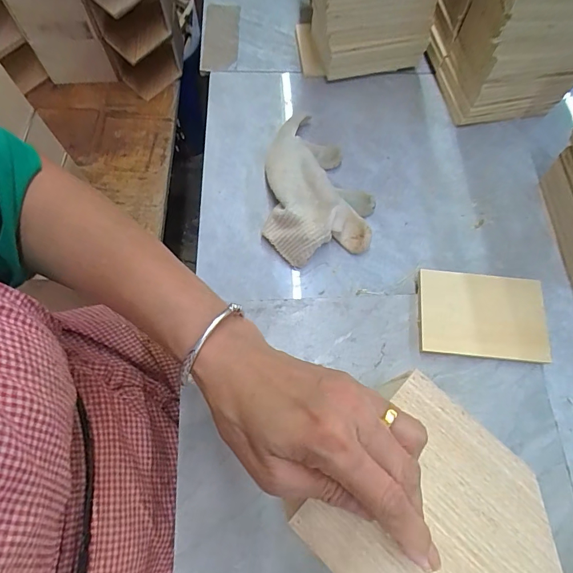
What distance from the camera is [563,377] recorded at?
1.129ft

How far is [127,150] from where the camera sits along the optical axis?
0.708 m

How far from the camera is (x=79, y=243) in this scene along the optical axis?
0.253m

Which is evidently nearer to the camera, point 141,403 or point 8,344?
point 8,344

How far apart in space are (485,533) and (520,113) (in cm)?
41.3

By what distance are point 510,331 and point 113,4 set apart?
694 mm

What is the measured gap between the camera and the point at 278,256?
380mm

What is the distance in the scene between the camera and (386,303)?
0.360 meters

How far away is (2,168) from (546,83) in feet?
1.542

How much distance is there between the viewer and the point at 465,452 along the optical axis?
0.239 meters

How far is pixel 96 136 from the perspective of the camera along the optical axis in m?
0.732

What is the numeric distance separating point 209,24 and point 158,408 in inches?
17.00

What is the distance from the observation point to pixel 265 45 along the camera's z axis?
47.8 cm

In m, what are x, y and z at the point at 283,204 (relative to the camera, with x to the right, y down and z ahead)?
(-0.003, -0.077, 0.377)

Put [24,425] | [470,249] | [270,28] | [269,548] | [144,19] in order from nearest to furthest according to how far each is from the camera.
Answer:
[24,425] < [269,548] < [470,249] < [270,28] < [144,19]

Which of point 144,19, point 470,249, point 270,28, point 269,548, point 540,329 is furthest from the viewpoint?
point 144,19

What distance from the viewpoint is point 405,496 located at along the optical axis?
192 millimetres

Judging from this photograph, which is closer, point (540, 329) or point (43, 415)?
point (43, 415)

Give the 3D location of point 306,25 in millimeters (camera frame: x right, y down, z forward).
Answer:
(24, -315, 487)

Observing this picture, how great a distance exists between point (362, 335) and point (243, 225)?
15.6 centimetres

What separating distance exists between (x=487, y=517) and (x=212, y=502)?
0.186 metres

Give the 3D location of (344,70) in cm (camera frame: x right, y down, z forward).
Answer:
(6.5, -24.1, 45.0)

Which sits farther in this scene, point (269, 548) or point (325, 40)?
point (325, 40)
